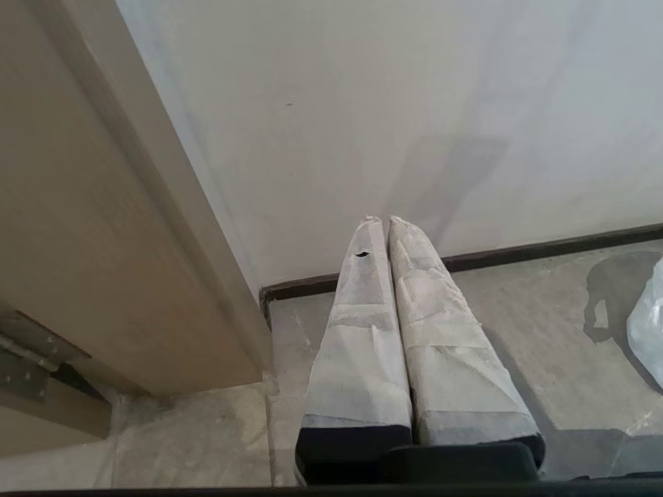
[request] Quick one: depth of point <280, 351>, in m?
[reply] 0.789
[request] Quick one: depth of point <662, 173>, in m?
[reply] 0.701
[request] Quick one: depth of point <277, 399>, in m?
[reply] 0.746
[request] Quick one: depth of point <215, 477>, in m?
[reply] 0.688
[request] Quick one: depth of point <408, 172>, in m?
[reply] 0.612
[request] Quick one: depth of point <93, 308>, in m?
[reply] 0.473
